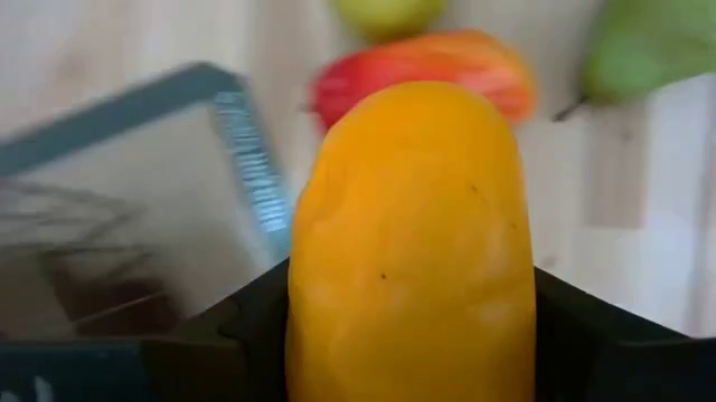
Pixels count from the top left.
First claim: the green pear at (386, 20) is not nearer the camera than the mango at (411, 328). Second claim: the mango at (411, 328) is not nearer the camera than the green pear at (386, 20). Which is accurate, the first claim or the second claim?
the first claim

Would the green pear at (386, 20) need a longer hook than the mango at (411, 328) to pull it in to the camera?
yes

